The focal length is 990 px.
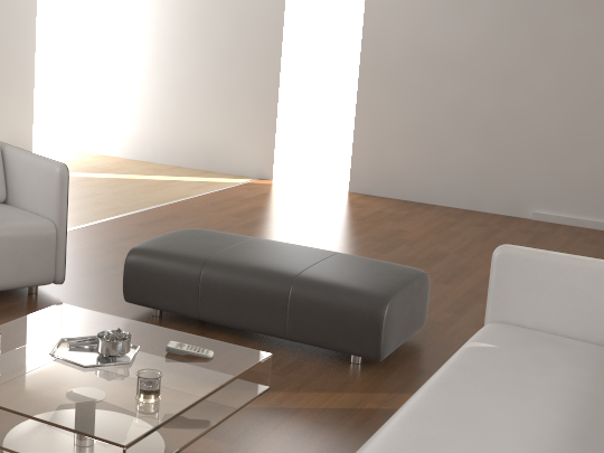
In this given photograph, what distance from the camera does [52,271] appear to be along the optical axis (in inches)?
188

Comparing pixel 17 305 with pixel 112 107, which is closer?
pixel 17 305

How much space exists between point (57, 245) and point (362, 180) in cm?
398

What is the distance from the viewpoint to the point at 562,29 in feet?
24.7

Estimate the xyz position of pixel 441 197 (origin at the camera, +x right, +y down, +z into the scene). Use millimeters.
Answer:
(1105, -237, 8110)

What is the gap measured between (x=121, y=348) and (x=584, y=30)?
534cm

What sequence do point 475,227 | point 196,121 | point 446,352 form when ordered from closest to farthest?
point 446,352 → point 475,227 → point 196,121

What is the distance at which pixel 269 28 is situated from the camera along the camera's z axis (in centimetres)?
846

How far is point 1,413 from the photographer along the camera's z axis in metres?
3.01

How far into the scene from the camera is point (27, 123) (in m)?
8.70

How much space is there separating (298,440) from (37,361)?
3.11ft

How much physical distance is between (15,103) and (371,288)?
5.28 m

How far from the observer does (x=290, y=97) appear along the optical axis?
8746mm

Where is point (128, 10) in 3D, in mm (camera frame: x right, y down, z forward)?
(-1604, -1998, 8994)

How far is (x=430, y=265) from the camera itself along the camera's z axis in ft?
20.1

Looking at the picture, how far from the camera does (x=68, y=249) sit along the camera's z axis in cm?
574

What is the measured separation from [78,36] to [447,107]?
363cm

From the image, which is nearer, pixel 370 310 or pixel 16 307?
pixel 370 310

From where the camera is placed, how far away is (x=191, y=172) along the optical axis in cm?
874

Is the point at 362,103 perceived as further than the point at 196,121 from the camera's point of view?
No

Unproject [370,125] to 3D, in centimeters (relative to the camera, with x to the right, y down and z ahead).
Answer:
(56, -83, 824)

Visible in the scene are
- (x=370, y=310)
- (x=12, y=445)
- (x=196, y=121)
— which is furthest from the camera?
(x=196, y=121)

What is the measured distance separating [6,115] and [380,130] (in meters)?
3.23
